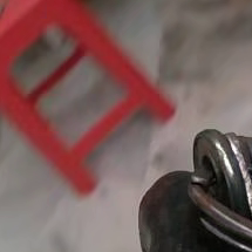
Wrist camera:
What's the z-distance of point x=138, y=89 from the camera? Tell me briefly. I'd say 115.0cm.
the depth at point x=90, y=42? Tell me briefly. Point x=90, y=42 sits about 105.3cm away.
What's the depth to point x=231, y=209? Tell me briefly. Somewhere near 7.2cm.
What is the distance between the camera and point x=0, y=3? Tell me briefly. That's 102.1cm.
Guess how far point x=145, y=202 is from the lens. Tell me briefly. Around 9.3cm.
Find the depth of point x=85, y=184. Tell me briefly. The camera is 120.5cm from point x=85, y=184.
